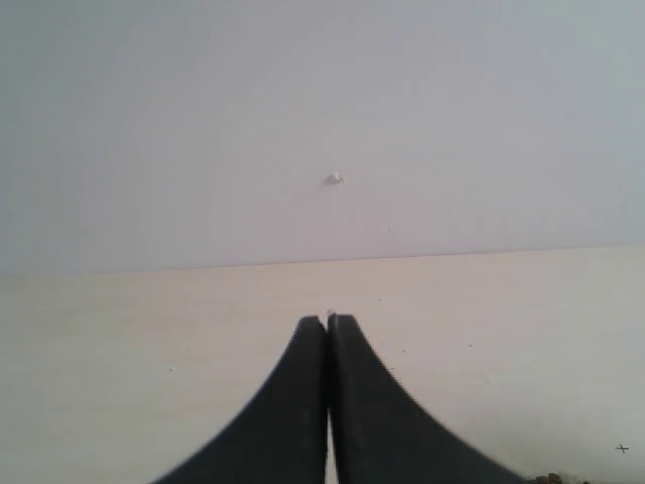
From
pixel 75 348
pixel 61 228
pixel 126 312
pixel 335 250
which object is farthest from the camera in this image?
pixel 335 250

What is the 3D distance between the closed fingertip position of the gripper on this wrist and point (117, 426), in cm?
36.6

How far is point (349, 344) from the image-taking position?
99mm

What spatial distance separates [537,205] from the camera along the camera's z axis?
752mm

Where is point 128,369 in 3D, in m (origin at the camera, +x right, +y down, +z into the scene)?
(-0.186, 0.145, 0.483)

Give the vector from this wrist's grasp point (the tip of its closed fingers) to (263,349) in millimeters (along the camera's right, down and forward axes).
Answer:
(-61, 103, 397)

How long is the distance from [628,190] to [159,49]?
70.1 cm

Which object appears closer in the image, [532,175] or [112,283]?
[112,283]

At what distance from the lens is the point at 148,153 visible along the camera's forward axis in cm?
62.0

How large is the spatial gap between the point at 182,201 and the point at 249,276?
0.134 metres

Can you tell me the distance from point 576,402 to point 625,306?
0.234 metres

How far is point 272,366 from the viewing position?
0.489 m

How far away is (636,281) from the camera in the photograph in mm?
691

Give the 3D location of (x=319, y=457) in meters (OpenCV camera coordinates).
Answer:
(0.000, 0.032, 0.067)

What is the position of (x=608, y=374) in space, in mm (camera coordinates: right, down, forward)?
(284, 153, 494)

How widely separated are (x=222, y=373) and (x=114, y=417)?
0.327 feet

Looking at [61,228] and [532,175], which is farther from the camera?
[532,175]

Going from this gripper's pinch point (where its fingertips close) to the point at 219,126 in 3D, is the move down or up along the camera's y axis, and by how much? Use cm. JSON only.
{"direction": "up", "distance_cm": 14.8}

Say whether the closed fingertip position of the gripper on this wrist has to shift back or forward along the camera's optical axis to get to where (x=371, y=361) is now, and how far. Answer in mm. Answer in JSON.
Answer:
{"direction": "back", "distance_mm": 27}

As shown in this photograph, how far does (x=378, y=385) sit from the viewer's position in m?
0.084

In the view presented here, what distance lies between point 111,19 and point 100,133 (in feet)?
0.430

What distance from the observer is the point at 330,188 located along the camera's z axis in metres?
0.682

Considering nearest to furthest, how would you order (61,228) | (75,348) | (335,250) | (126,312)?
(75,348) → (126,312) → (61,228) → (335,250)

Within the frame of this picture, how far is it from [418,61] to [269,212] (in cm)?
27.7

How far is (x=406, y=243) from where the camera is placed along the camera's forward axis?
73.9 centimetres

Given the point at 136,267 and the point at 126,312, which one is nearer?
the point at 126,312

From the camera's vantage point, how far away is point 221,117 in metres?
0.617
